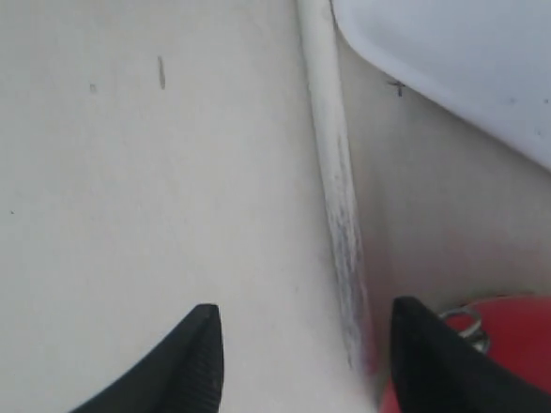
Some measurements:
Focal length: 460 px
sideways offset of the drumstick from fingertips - Right by 0.6 inches.
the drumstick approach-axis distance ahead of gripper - 3.9 inches.
